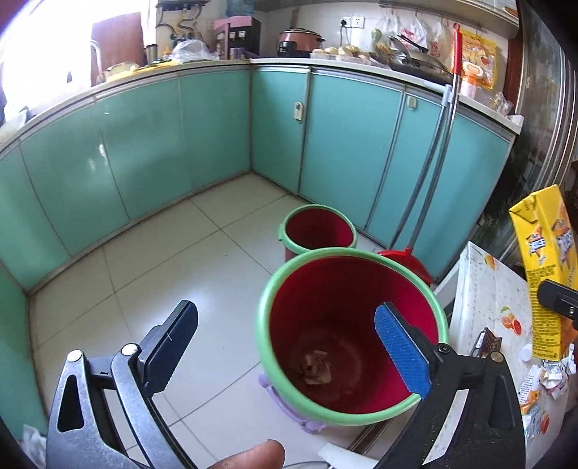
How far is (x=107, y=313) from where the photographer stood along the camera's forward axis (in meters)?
0.65

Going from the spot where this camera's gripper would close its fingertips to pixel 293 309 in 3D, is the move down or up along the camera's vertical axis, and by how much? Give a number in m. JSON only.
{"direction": "down", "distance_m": 0.081}

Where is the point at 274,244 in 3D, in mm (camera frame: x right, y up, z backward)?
(-49, -30, -998)

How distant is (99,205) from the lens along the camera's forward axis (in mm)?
790

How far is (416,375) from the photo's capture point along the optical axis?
0.206ft

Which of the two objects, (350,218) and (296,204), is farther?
(296,204)

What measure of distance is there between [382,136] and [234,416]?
1077mm

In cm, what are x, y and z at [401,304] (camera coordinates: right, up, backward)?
(18.8, -10.8, -31.0)

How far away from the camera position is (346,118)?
0.80m

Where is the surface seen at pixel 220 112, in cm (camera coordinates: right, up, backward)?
(-35.2, 68.1, -103.5)

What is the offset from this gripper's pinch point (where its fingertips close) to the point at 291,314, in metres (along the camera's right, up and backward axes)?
(0.011, -0.092, -0.220)

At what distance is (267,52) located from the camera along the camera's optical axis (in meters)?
1.24

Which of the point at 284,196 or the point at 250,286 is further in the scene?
the point at 284,196

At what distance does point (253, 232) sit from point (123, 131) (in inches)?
31.36

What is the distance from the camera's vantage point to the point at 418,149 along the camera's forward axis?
2.141 ft

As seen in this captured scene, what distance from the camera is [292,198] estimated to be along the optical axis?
1.27 m

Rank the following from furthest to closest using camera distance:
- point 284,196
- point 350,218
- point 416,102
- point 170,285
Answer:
1. point 284,196
2. point 350,218
3. point 170,285
4. point 416,102

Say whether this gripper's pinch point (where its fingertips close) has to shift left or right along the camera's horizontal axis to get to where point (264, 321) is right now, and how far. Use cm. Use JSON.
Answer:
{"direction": "left", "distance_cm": 2.2}

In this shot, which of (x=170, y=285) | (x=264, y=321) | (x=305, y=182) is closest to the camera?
(x=264, y=321)

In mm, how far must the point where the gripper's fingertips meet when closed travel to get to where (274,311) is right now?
141

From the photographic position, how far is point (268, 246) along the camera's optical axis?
3.213 feet

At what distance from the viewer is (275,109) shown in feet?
3.35

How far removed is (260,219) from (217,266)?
34.6cm

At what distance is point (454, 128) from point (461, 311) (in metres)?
0.60

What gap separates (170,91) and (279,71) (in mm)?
531

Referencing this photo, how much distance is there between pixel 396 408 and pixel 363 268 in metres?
0.22

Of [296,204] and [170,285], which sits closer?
[170,285]
